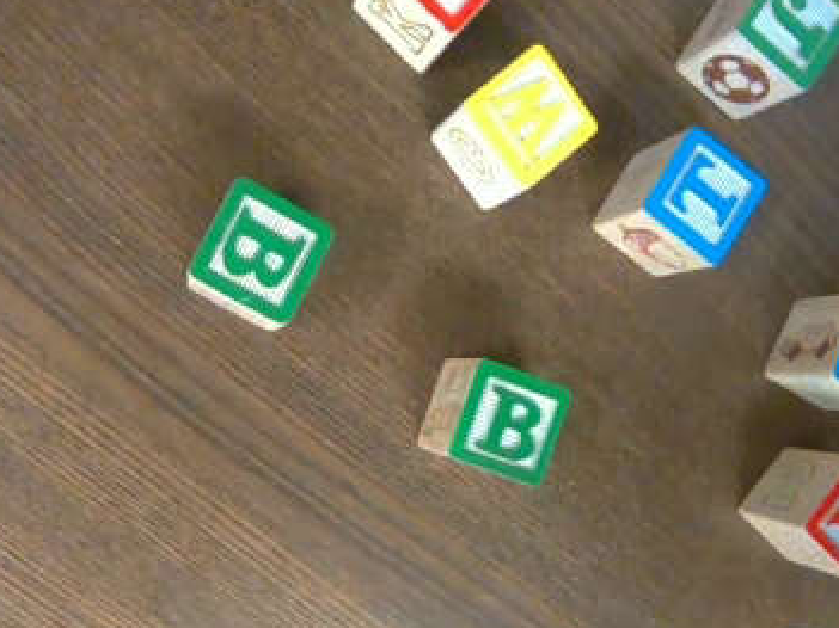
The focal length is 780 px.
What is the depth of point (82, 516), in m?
0.232
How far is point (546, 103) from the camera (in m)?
0.217
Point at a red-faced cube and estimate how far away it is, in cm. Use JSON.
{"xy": [825, 509], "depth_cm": 24.2}
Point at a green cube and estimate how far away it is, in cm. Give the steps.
Position in the image: (268, 239)
Edge pixels: (232, 309), (288, 203)
Span in the image = √((288 − 232)² + (309 − 203)²) = 120 px
Physical span ≈ 3.2 cm
Distance from the camera = focal length × physical span / span in the image = 780 × 3.2 / 120 = 20.8 cm
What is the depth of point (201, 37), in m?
0.230
